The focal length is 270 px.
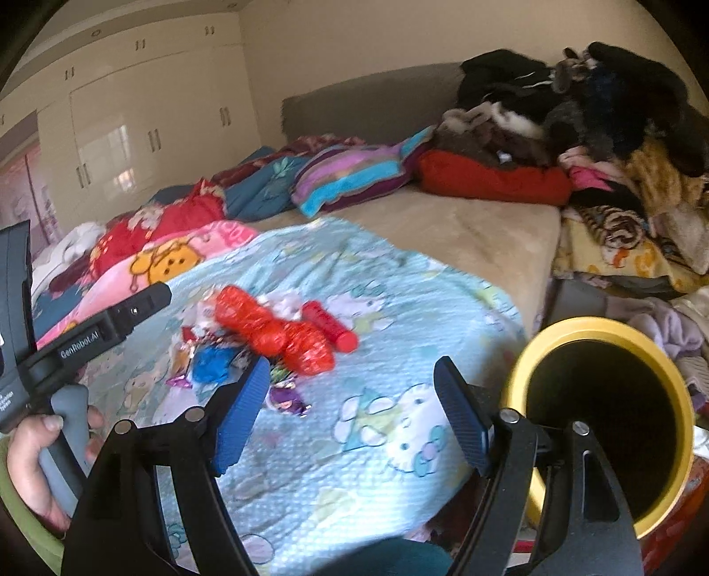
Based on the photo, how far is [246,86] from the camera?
2235 millimetres

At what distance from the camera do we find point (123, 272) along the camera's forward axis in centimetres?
48.2

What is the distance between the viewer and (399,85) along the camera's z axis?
127.3 cm

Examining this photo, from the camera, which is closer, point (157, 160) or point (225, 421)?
point (225, 421)

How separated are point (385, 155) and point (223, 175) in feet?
2.929

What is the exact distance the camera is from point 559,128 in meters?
0.519

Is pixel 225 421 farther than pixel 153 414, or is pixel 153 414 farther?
pixel 153 414

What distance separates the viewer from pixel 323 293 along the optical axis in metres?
0.417

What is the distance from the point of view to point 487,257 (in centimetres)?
45.0

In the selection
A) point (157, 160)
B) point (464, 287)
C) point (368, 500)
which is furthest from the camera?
point (157, 160)

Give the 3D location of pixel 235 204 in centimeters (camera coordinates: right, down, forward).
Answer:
(-39.1, -29.2, 82.4)

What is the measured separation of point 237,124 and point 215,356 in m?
3.017

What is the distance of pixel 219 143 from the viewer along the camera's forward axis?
231.7 cm

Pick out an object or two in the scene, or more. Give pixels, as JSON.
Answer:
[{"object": "yellow bin", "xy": [603, 426]}]

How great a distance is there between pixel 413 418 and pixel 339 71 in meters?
2.301

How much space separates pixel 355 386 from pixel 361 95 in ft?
5.998

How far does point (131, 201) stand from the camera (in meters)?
1.846

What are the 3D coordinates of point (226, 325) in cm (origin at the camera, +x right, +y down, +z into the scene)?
(-14.7, 4.0, 29.2)
